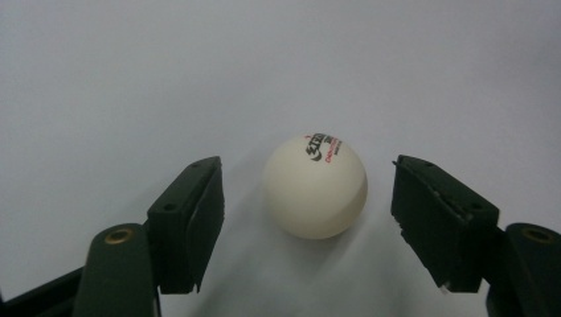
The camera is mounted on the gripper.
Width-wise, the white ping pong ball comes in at 36 millimetres.
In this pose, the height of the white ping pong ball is 39 millimetres.
